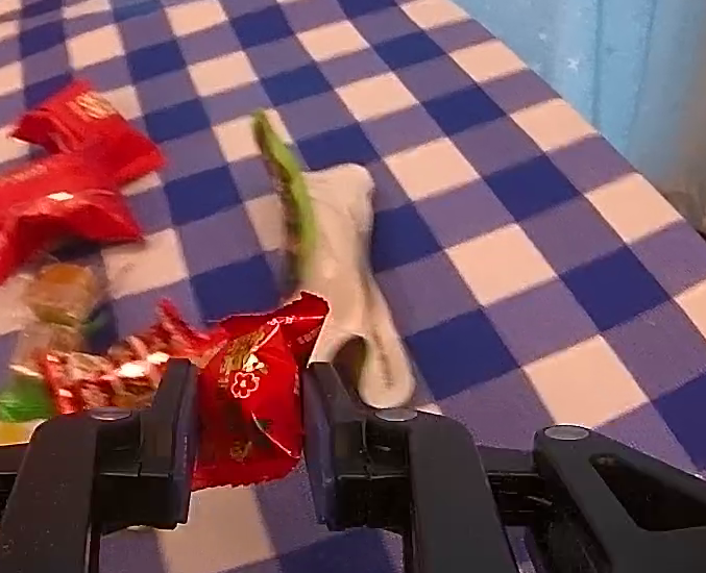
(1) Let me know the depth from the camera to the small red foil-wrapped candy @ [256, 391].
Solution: 5.3 in
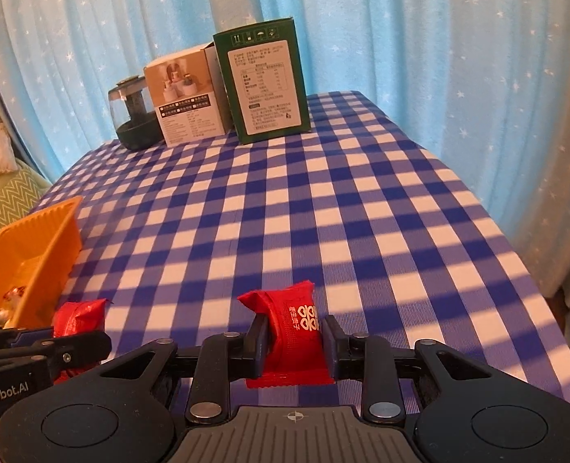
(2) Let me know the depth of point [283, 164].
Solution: 16.9 in
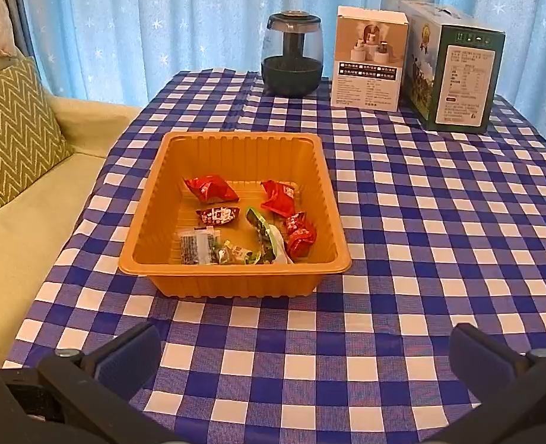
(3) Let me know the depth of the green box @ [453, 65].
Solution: 27.4 in
